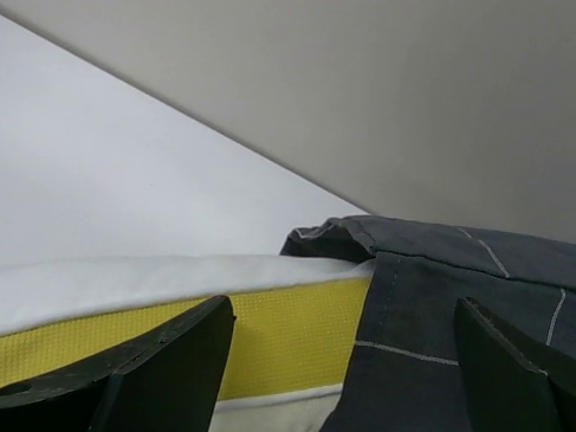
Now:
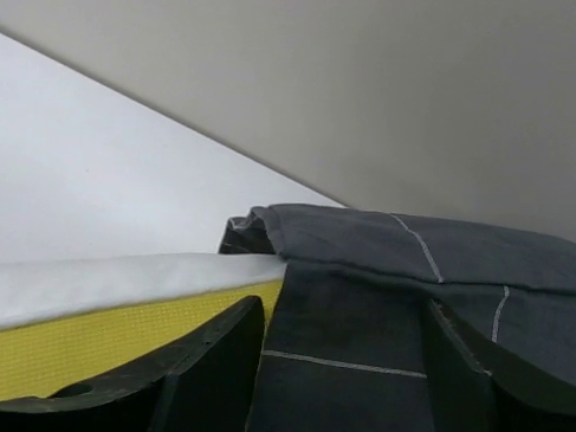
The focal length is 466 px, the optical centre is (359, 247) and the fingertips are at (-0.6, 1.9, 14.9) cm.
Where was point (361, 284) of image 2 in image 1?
[440, 276]
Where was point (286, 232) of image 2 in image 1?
[371, 232]
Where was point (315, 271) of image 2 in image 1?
[401, 262]
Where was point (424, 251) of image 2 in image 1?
[489, 254]
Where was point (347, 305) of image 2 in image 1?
[428, 297]
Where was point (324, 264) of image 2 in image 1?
[408, 257]
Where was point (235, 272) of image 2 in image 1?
[315, 271]
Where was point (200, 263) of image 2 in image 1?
[281, 264]
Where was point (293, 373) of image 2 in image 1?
[379, 363]
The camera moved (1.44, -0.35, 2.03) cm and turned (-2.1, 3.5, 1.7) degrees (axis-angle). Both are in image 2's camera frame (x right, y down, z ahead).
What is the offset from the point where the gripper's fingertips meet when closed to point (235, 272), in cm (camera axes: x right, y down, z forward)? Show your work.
Match in image 1: (315, 271)
Lens distortion: small
With the camera's turn undone = (315, 271) rotated by (2.1, -3.5, -1.7) degrees = (287, 256)
Shift in x = 287 - 235 = 52 px
Pixels from centre = 287 - 359 = -72 px
Depth = (focal length * move right - pixels from centre * move ahead) / shift = (466 * 1.44 - (-72) * 2.03) / 52 = (671.04 - (-146.16)) / 52 = 817.2 / 52 = 15.7 cm
Right of the camera = (x - centre x) * depth / focal length = (235 - 359) * 15.7 / 466 = -4.2 cm
Down from the camera = (y - centre y) * depth / focal length = (272 - 247) * 15.7 / 466 = 0.8 cm
Offset = (right, down, depth) - fingertips = (-4.2, 0.8, 15.7) - (-0.6, 1.9, 14.9) = (-3.6, -1.1, 0.8) cm
Would the fingertips close on that exact spot? maybe
